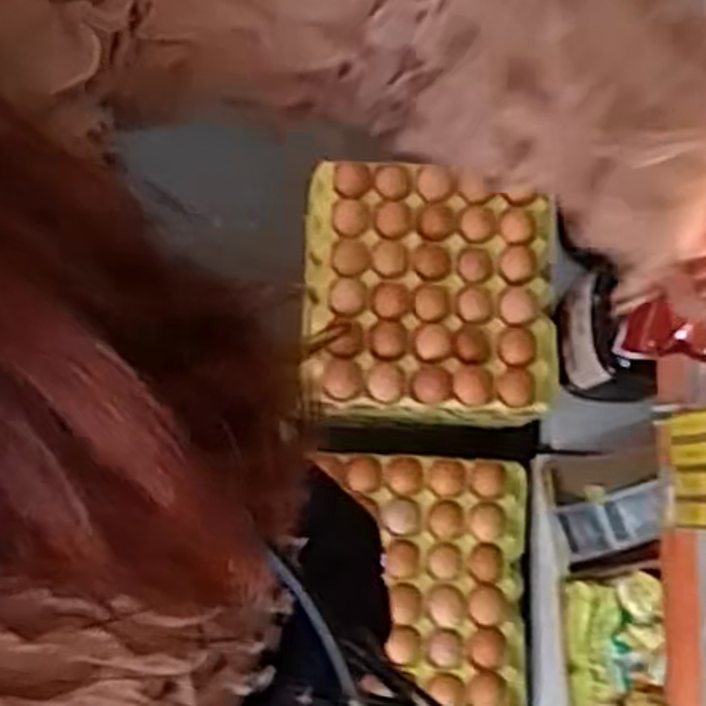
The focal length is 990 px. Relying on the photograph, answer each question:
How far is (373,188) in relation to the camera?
3.943 feet

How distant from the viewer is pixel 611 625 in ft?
3.972

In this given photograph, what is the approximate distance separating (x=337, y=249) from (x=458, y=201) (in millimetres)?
160

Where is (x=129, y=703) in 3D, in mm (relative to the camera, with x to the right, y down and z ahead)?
(-65, 101, 290)

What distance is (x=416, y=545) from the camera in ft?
4.036

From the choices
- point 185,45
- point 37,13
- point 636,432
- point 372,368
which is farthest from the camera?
point 636,432

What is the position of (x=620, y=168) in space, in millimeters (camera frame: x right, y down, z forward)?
(77, -53, 282)

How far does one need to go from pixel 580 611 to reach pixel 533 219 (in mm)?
479

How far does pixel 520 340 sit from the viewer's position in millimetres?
1179

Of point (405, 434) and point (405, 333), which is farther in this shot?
point (405, 434)

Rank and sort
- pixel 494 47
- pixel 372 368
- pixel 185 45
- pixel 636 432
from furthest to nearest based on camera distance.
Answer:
pixel 636 432 → pixel 372 368 → pixel 494 47 → pixel 185 45

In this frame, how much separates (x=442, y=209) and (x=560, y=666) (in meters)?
0.575

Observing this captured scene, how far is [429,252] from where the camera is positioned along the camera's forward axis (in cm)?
119.8

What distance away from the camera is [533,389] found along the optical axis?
3.824 ft

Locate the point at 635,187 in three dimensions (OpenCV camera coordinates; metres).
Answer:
(0.080, -0.047, 0.279)

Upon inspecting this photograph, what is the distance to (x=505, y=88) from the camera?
31.3 cm

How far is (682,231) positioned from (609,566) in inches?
40.60

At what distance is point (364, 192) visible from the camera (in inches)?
47.18

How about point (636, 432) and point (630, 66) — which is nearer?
point (630, 66)

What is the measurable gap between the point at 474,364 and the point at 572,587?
306 millimetres

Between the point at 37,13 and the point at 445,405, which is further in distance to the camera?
the point at 445,405

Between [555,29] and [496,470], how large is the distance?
3.218 ft

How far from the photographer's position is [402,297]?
1.185 metres
